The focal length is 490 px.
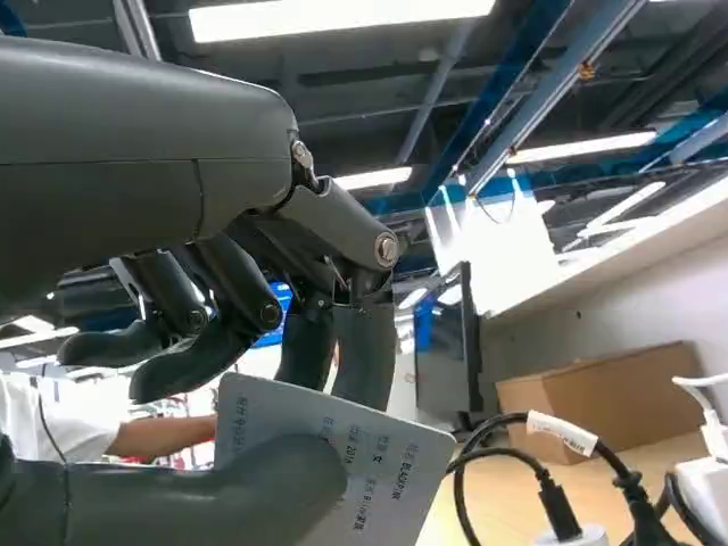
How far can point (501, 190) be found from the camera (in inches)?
182.16

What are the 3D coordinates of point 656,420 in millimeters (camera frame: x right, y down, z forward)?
(397, 200, 663)

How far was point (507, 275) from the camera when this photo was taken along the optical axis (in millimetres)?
4337

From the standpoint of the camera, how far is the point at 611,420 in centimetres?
66.0

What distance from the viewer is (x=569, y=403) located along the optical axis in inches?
26.15

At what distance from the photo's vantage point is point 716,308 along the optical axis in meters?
0.652

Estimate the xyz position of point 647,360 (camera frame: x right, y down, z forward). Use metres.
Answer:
(0.396, 0.122, 0.685)

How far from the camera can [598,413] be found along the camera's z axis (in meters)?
0.661

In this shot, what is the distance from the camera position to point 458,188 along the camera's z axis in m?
4.694

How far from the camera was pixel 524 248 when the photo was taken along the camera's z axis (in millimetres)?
4449

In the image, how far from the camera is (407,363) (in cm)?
133.5

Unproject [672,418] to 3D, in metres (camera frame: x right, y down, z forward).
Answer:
(0.420, 0.198, 0.665)
